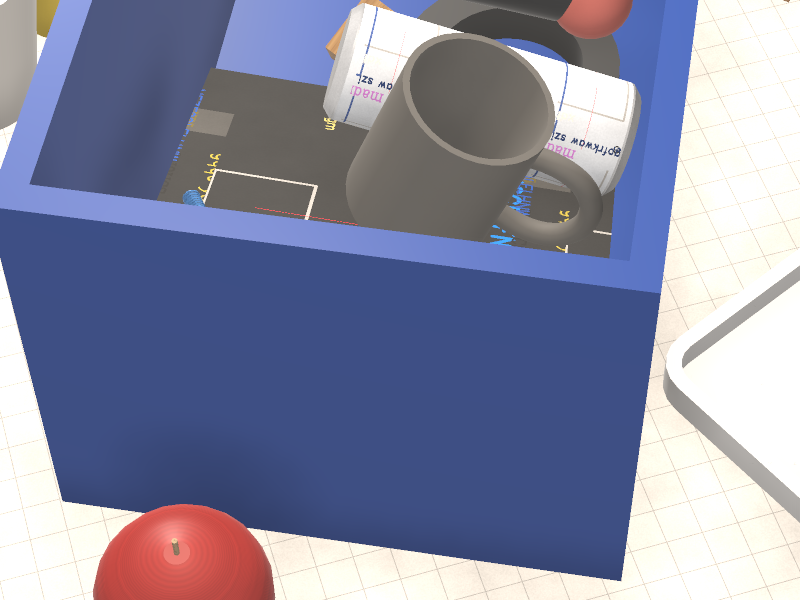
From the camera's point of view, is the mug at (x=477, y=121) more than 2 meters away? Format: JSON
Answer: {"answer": false}
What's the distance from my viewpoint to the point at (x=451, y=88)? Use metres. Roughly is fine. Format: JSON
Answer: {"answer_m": 0.96}
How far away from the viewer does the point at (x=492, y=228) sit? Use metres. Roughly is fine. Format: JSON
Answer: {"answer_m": 0.99}
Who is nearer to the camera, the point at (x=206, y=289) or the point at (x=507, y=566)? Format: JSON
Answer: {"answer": "point at (x=206, y=289)"}
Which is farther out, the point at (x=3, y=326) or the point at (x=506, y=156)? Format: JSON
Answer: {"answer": "point at (x=3, y=326)"}
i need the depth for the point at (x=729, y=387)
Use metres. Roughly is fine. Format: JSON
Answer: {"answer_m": 1.08}
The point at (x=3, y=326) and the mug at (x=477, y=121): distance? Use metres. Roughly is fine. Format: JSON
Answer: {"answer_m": 0.28}
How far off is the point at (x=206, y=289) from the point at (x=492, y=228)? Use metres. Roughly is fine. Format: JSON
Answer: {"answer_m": 0.15}
